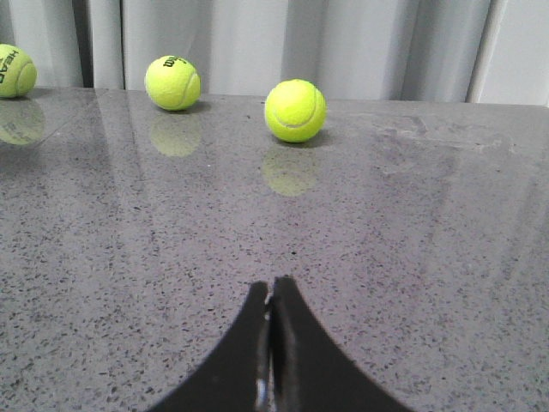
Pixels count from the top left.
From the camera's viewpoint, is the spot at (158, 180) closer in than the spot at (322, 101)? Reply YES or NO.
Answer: YES.
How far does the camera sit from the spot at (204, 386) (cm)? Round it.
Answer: 7
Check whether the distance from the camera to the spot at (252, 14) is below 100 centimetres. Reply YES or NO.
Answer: YES.
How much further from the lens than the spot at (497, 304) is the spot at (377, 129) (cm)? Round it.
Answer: 26
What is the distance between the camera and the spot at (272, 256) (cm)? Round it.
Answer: 25
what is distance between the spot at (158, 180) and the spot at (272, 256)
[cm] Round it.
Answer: 14
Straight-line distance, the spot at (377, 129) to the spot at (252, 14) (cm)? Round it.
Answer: 23
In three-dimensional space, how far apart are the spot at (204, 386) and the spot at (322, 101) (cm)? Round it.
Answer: 38
